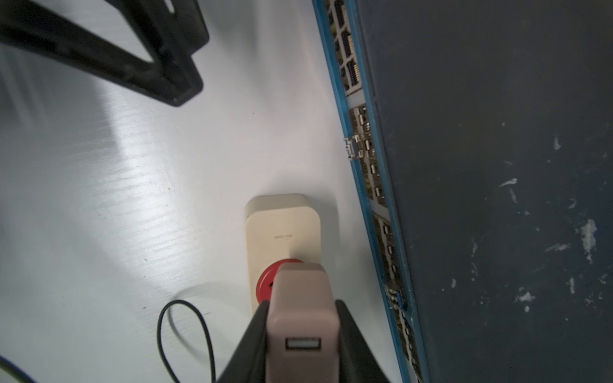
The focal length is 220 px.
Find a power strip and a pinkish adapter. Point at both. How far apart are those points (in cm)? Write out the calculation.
Power strip: pixel (282, 225), depth ≈ 12.4 cm
Pinkish adapter: pixel (302, 325), depth ≈ 7.3 cm
Gap in the image plane ≈ 2.6 cm
Depth gap = 12.4 − 7.3 = 5.1 cm
Total distance = √(gap in the image plane² + depth gap²) = √(2.6² + 5.1²) = 5.7 cm
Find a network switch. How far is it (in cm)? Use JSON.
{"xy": [497, 166], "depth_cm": 12.5}
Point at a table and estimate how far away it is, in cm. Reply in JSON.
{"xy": [132, 199], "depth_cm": 13.7}
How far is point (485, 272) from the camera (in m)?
0.138
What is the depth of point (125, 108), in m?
0.127
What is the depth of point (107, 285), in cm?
14.4
